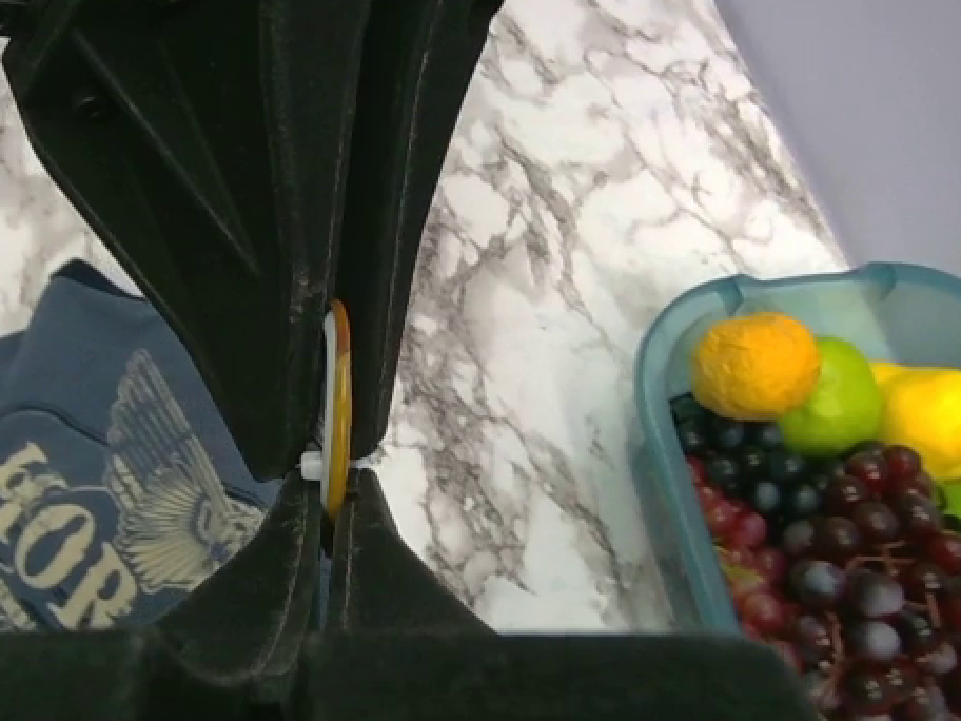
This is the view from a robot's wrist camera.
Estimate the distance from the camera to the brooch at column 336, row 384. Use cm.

13.3 cm

